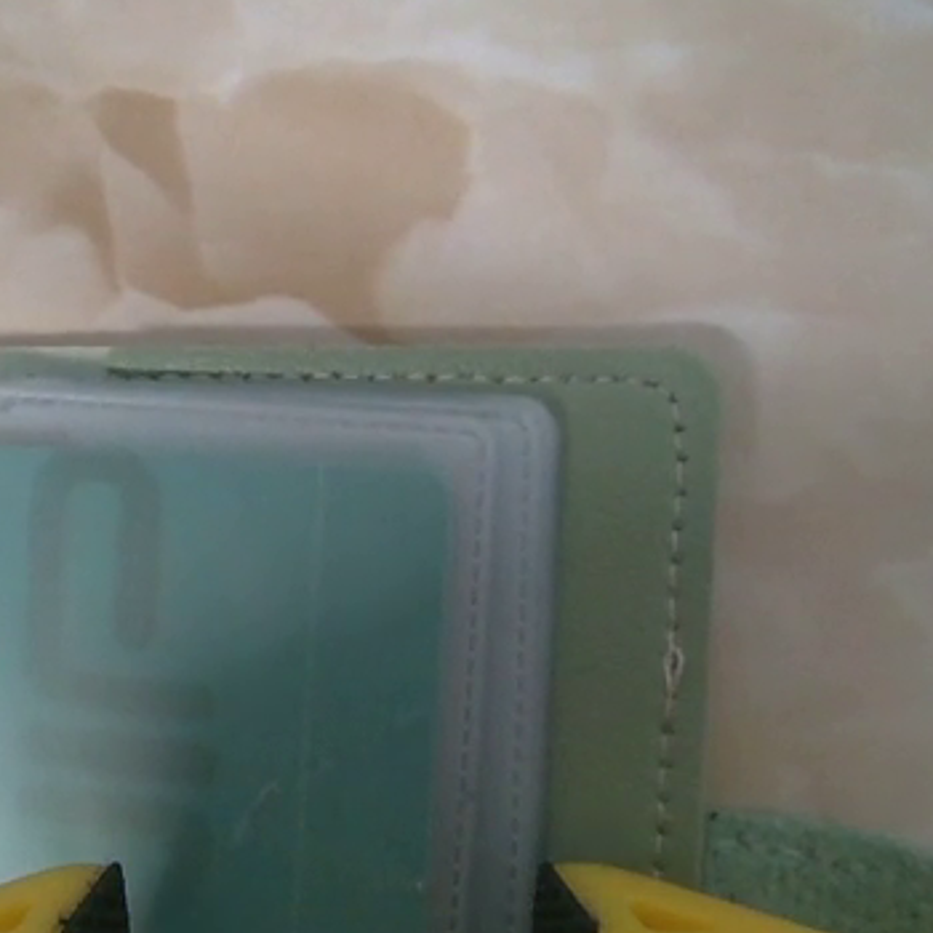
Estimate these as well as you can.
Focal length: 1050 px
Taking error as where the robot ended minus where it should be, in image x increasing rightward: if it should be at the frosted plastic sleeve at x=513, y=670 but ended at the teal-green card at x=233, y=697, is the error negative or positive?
negative

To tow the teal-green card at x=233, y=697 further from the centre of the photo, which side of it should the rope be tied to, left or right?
left

